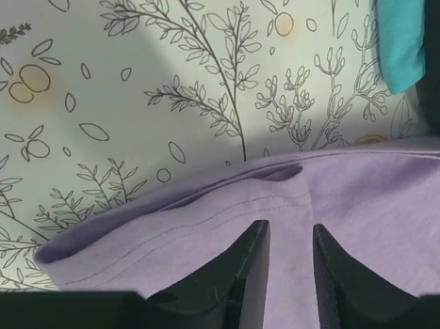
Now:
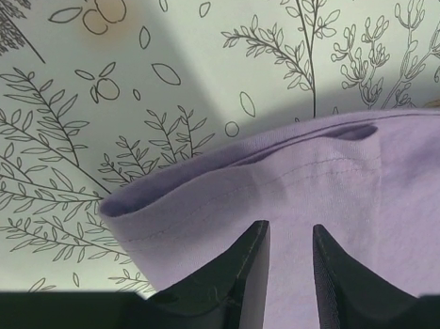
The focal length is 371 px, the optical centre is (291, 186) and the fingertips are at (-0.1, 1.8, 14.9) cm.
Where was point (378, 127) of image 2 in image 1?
[303, 167]
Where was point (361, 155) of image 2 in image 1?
[289, 193]
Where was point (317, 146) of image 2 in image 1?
[246, 186]
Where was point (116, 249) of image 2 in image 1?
[58, 289]
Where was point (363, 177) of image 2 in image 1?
[295, 212]
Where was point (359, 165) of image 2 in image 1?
[289, 202]
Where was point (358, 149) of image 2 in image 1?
[285, 188]
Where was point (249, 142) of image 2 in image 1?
[181, 186]
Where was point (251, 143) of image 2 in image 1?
[183, 186]
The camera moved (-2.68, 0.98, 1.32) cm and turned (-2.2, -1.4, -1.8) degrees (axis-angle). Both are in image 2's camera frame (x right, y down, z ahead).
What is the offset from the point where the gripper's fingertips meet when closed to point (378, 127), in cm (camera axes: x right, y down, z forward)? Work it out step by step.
In image 1: (303, 167)
Lens distortion: small
With the camera's turn undone = (303, 167) rotated by (2.2, 1.4, 1.8) degrees = (313, 153)
Parallax in x = 313 - 378 = -65 px
Pixels from centre = 313 - 291 = 22 px
Depth = (focal length * move right - pixels from centre * move ahead) / parallax = (371 * (-2.68) - 22 * 1.32) / (-65) = (-994.28 - 29.04) / (-65) = -1023.32 / (-65) = 15.7 cm
Right of the camera = (x - centre x) * depth / focal length = (378 - 291) * 15.7 / 371 = 3.7 cm
Down from the camera = (y - centre y) * depth / focal length = (127 - 186) * 15.7 / 371 = -2.5 cm
From the fingertips = (right, down, depth) - fingertips = (3.7, -2.5, 15.7) - (-0.1, 1.8, 14.9) = (3.8, -4.3, 0.8) cm
Between the fingers? no
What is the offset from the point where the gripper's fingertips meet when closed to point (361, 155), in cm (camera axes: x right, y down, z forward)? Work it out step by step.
In image 1: (289, 193)
Lens distortion: small
With the camera's turn undone = (289, 193) rotated by (2.2, 1.4, 1.8) degrees = (298, 179)
Parallax in x = 298 - 361 = -63 px
Pixels from centre = 298 - 291 = 7 px
Depth = (focal length * move right - pixels from centre * move ahead) / parallax = (371 * (-2.68) - 7 * 1.32) / (-63) = (-994.28 - 9.24) / (-63) = -1003.52 / (-63) = 15.9 cm
Right of the camera = (x - centre x) * depth / focal length = (361 - 291) * 15.9 / 371 = 3.0 cm
Down from the camera = (y - centre y) * depth / focal length = (155 - 186) * 15.9 / 371 = -1.3 cm
From the fingertips = (right, down, depth) - fingertips = (3.0, -1.3, 15.9) - (-0.1, 1.8, 14.9) = (3.1, -3.1, 1.0) cm
Between the fingers? no
